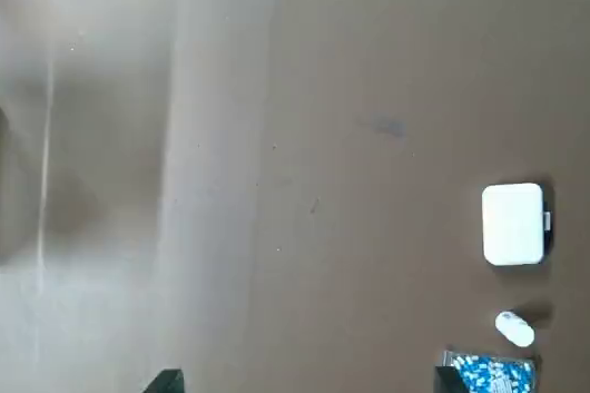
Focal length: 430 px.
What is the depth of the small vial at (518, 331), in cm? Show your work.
Real size: about 5.9 cm
Opposite edges: (498, 315), (531, 342)
Size in the image = sqrt((531 - 498)^2 + (342 - 315)^2) = 43 px
Depth = focal length * real size / size in the image = 430 * 5.9 / 43 = 59.0 cm
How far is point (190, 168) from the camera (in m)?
0.59
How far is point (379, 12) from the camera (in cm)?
57.5
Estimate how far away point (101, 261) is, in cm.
60.7
